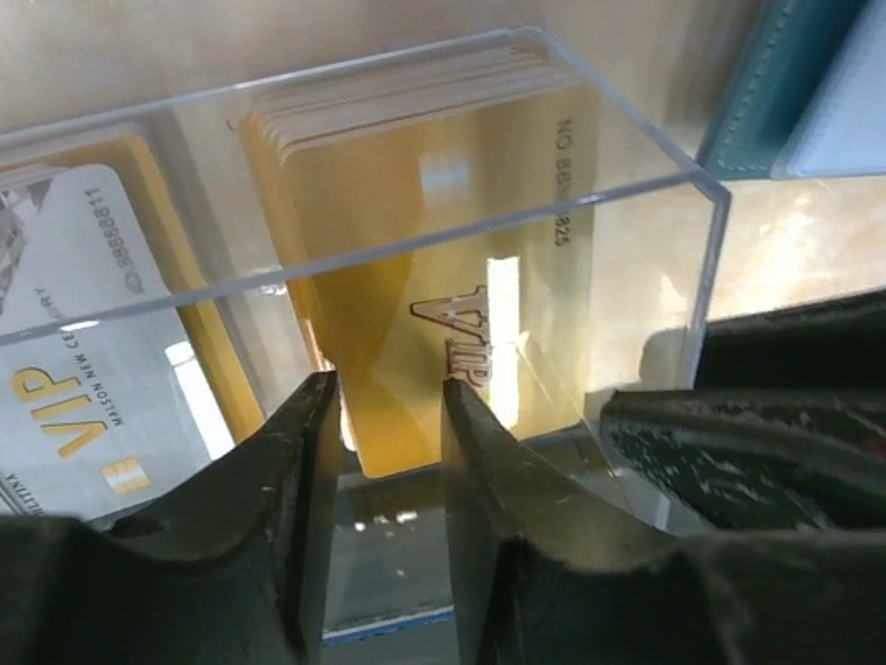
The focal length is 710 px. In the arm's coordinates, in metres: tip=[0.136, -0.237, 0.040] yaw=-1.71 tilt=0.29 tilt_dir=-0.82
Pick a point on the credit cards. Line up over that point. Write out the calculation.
Credit cards: at (419, 206)
Going straight down, the gripper lands at: (384, 388)
Error right in the picture ≈ 0.006 m
Error up in the picture ≈ 0.042 m
Picture right, in the arm's axes = (cos(yaw), sin(yaw)) = (cos(-1.71), sin(-1.71)) = (-0.139, -0.990)
Picture up, in the arm's axes = (-sin(yaw), cos(yaw)) = (0.990, -0.139)
Move = error right * picture right + error up * picture up = 0.006 * (-0.139, -0.990) + 0.042 * (0.990, -0.139) = (0.041, -0.012) m
New position = tip + move = (0.136, -0.237) + (0.041, -0.012) = (0.177, -0.249) m
Distance to move = sqrt(0.041^2 + (-0.012)^2) = 0.043 m
Lined up before the move (within 0.02 m)? 0.043 >= 0.02, so no
